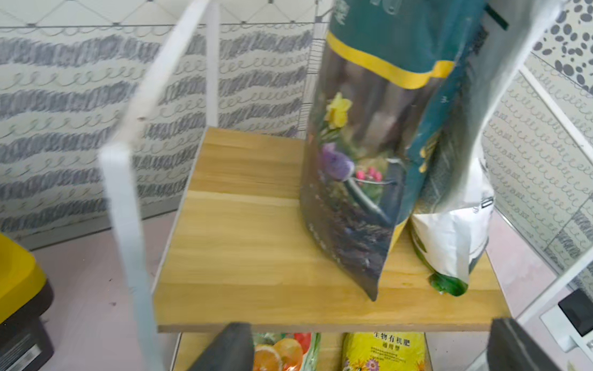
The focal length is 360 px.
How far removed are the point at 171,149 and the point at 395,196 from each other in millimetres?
426

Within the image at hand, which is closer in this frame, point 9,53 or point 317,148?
point 317,148

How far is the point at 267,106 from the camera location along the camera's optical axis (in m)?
0.58

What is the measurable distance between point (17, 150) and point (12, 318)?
20.5 centimetres

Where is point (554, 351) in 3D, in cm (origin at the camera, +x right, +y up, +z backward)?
(38.5, -23.4, -50.4)

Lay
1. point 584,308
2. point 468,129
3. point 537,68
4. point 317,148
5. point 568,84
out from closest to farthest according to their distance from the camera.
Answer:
point 468,129, point 317,148, point 584,308, point 568,84, point 537,68

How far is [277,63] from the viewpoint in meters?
0.54

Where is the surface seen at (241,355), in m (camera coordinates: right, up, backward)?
(-0.012, -0.038, -0.098)

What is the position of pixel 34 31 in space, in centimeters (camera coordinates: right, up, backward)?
(-25.1, 14.6, -40.0)

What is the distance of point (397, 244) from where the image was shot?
1.116 ft

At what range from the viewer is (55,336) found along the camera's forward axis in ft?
1.58

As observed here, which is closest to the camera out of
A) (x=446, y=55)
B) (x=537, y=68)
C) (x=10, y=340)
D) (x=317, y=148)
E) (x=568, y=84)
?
(x=446, y=55)

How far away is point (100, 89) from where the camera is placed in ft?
1.53

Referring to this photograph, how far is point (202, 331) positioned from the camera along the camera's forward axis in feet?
0.94

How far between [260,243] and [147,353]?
10.0 cm

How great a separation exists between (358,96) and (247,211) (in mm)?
181

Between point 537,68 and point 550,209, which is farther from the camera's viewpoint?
point 550,209

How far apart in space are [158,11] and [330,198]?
314 millimetres

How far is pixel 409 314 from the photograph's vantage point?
0.30 meters

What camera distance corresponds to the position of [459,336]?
508mm

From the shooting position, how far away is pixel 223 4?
1.468 ft

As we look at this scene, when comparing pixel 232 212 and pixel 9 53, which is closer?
pixel 232 212

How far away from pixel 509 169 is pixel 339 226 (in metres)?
0.62
